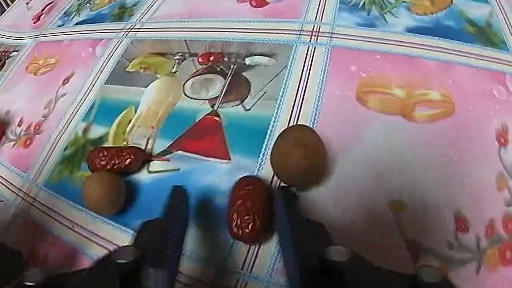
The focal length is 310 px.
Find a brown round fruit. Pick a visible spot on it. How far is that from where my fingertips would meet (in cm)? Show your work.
Where the fingertips would meet: pixel (233, 200), depth: about 12.9 cm
Brown round fruit: pixel (298, 158), depth: about 11.4 cm
Forward = object depth - fingertip depth = 11.4 - 12.9 = -1.5 cm
Right of the fingertips: about 2.4 cm
Down from the fingertips: about -2.0 cm
Straight-line distance = sqrt(forward^2 + right^2 + down^2) = sqrt((-1.5)^2 + 2.4^2 + (-2.0)^2) = 3.5 cm
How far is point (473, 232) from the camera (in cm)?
9.2
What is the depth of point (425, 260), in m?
0.093
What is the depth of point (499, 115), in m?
0.116
